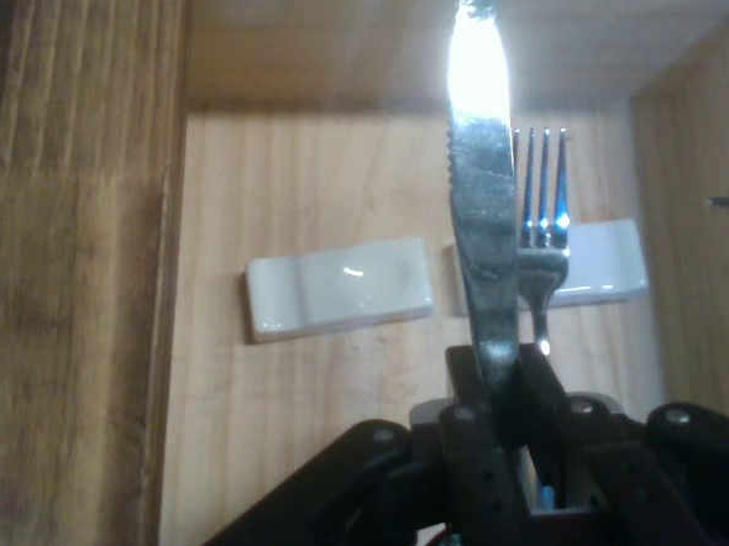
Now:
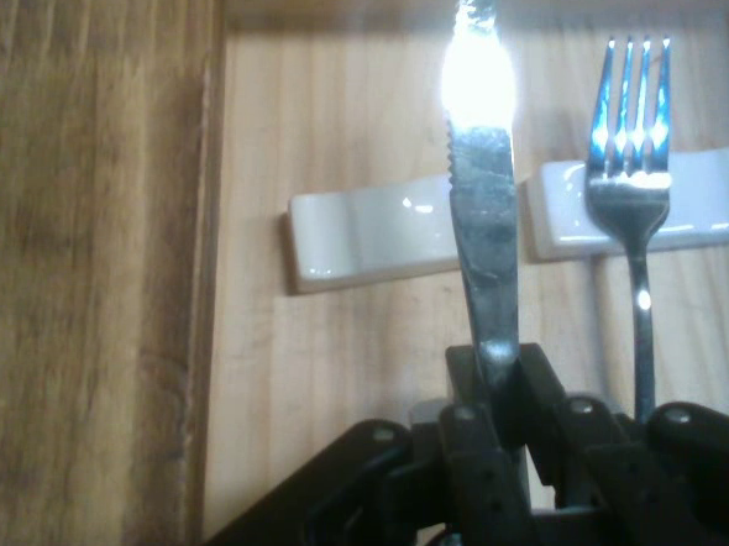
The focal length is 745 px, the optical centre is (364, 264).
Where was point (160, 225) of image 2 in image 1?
[126, 308]
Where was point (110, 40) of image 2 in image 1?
[90, 157]
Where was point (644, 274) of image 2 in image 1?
[544, 327]
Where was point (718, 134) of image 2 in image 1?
[618, 205]
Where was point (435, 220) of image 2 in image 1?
[370, 282]
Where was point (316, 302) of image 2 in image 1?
[270, 350]
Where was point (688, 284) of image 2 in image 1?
[589, 335]
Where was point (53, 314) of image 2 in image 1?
[41, 381]
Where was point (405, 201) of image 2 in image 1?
[346, 266]
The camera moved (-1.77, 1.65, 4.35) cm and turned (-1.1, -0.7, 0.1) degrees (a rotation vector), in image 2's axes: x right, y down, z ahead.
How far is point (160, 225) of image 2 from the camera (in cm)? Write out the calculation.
In image 1: (126, 308)
Lens distortion: small
Without the rotation = (126, 308) rotated by (1.1, 0.7, -0.1) degrees = (136, 294)
Disparity in y = 294 - 225 = 69 px
Pixels from centre = 294 - 264 = 30 px
Depth = (focal length * move down - pixels from centre * move ahead) / disparity = (745 * 1.65 - 30 * 4.35) / 69 = (1229.25 - 130.5) / 69 = 1098.75 / 69 = 15.9 cm
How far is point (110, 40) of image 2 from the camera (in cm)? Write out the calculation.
In image 1: (90, 157)
Lens distortion: small
Without the rotation = (90, 157) rotated by (1.1, 0.7, -0.1) degrees = (99, 143)
Disparity in y = 143 - 40 = 103 px
Pixels from centre = 143 - 264 = -121 px
Depth = (focal length * move down - pixels from centre * move ahead) / disparity = (745 * 1.65 - (-121) * 4.35) / 103 = (1229.25 - (-526.35)) / 103 = 1755.6 / 103 = 17.0 cm
